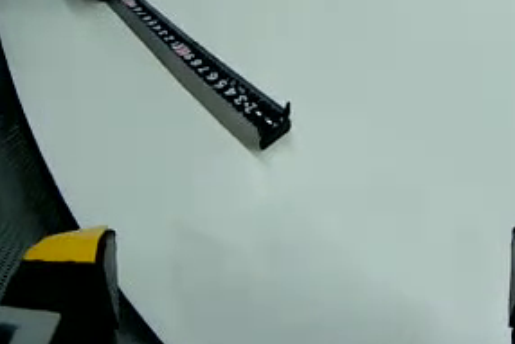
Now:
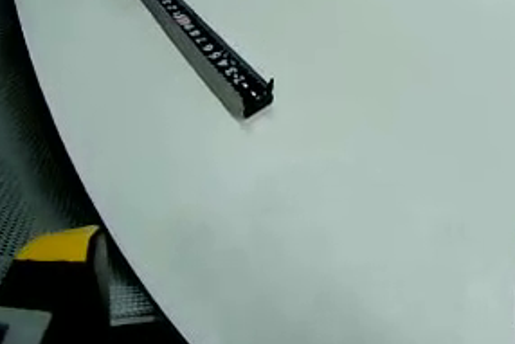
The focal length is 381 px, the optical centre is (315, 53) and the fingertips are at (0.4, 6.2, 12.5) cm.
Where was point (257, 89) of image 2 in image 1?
[272, 116]
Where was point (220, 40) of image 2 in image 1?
[225, 67]
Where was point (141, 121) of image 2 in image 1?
[145, 162]
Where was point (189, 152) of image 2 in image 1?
[202, 191]
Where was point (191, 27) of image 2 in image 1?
[192, 57]
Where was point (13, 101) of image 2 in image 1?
[13, 161]
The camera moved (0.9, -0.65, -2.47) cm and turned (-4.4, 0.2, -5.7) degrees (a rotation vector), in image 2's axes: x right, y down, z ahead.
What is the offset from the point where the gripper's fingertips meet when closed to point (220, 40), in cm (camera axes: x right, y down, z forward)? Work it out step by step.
Match in image 1: (225, 67)
Lens distortion: small
Corrected for the turn = (225, 67) rotated by (4.4, -0.2, 5.7) degrees = (224, 29)
Parallax in y = 29 − 40 = -11 px
Pixels from centre = 29 − 53 = -24 px
Depth = (focal length × move down − pixels from centre × move ahead) ÷ parallax = (381 × (-0.65) − (-24) × (-2.47)) ÷ (-11) = (-247.65 − 59.28) ÷ (-11) = -306.93 ÷ (-11) = 27.9 cm
Right of the camera ≈ -7.1 cm
Down from the camera ≈ -1.0 cm
From the fingertips = (right, down, depth) − fingertips = (-7.1, -1.0, 27.9) − (0.4, 6.2, 12.5) = (-7.5, -7.2, 15.4) cm
Between the fingers? no
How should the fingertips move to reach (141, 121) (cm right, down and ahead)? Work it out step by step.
Match in image 1: (145, 162)
Lens distortion: too large to triangulate
Depth by eye ≈ 23.6 cm
Right of the camera ≈ -11.8 cm
Down from the camera ≈ 4.6 cm
From the fingertips = (right, down, depth) − fingertips = (-11.8, 4.6, 23.6) − (0.4, 6.2, 12.5) = (-12.2, -1.6, 11.1) cm
Between the fingers? no
